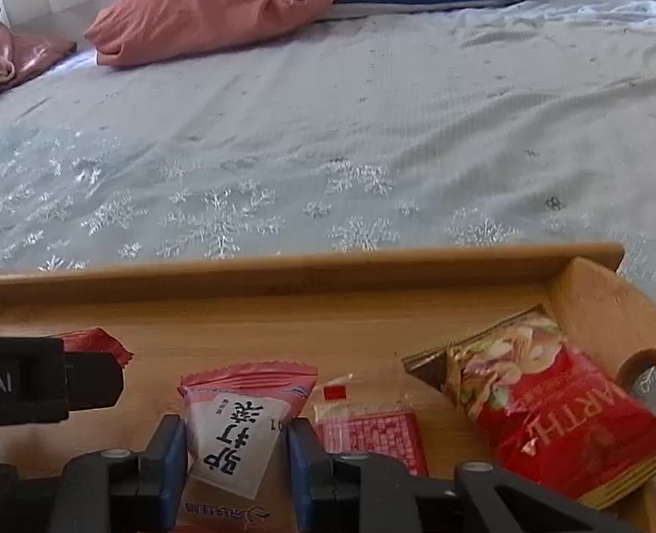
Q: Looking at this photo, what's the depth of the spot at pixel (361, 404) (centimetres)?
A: 19.8cm.
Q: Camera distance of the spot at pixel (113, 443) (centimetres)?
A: 19.9cm.
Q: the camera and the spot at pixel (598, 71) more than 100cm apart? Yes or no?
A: No.
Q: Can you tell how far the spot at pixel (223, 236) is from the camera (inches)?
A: 13.5in.
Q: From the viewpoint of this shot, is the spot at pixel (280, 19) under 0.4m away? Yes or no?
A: No.
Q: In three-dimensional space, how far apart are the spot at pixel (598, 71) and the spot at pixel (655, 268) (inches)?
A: 16.7in.
